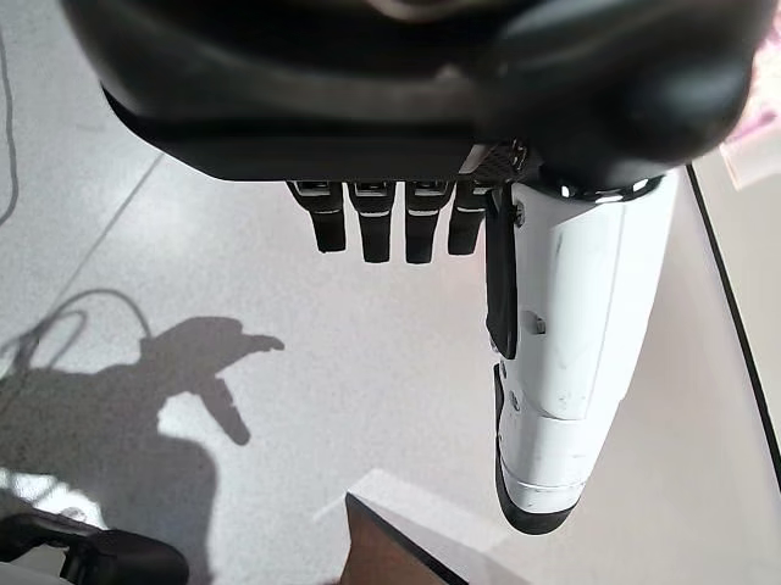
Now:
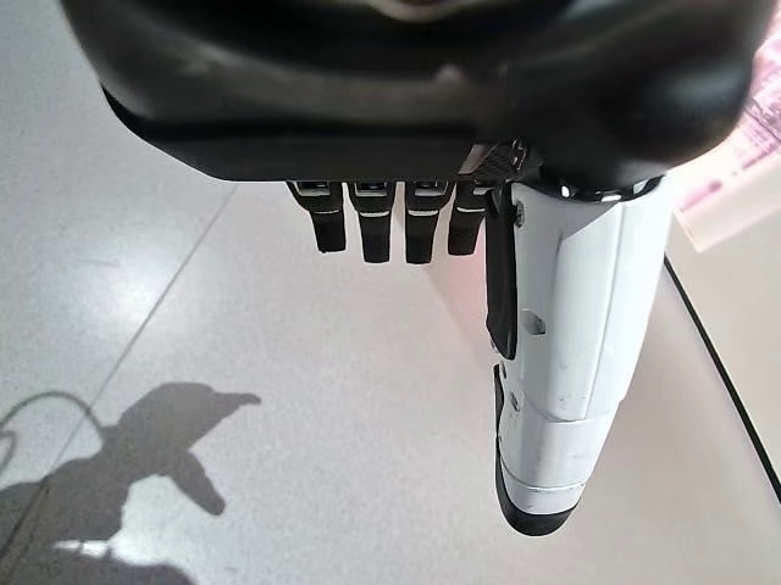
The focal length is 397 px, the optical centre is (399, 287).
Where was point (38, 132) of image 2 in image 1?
out of view
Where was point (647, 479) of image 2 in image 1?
[639, 403]
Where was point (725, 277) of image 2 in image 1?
[757, 217]
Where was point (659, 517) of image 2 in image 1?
[645, 437]
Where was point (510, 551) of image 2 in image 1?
hidden
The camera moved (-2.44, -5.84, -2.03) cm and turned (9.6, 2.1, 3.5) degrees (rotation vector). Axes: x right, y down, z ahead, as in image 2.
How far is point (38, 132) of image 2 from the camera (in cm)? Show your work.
In image 1: out of view, so can't triangulate
Estimated depth ≈ 56.6 cm
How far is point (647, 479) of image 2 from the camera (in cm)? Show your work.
In image 1: (639, 403)
Lens distortion: small
With the camera's turn undone = (639, 403) rotated by (-9.6, -2.1, -3.5) degrees = (643, 460)
Parallax in y = 460 - 479 = -19 px
Pixels from centre = 460 - 287 = 173 px
Depth = (focal length * move down - pixels from centre * move ahead) / parallax = (397 * (-5.84) - 173 * (-2.03)) / (-19) = (-2318.48 - (-351.19)) / (-19) = -1967.29 / (-19) = 103.5 cm
